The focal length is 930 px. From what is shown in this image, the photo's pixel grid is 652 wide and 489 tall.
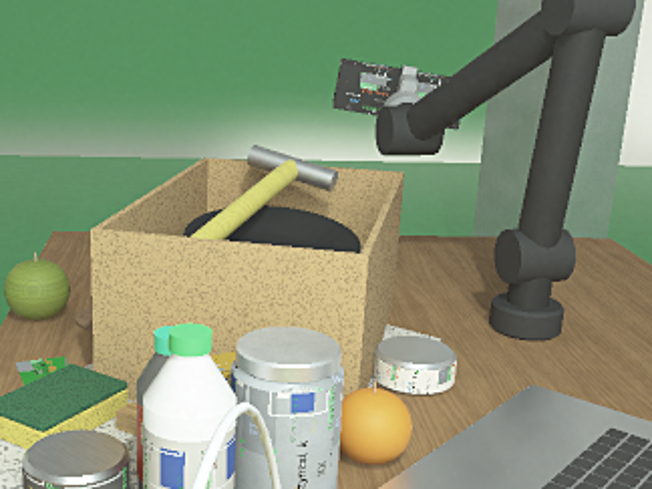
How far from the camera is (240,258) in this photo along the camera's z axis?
835 millimetres

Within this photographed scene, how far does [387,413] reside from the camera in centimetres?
78.1

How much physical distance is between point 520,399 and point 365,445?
0.218 m

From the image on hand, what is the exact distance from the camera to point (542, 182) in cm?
106.7

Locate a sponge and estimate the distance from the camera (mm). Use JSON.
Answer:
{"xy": [55, 405], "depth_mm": 807}

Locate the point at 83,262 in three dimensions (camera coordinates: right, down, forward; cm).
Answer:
(-34.8, 2.6, 130.7)

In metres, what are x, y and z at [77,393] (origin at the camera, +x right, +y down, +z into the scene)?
(-0.228, 0.137, 0.833)

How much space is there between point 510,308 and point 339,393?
18.74 inches

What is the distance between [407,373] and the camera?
0.936 metres

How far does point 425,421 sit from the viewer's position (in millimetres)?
893

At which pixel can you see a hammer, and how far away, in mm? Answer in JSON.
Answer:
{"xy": [266, 188], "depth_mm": 1052}

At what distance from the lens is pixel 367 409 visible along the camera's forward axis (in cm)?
78.1

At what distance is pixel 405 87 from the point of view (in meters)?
1.339

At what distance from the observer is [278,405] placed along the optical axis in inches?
26.01

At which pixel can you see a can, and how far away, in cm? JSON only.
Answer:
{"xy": [77, 473], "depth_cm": 68.8}
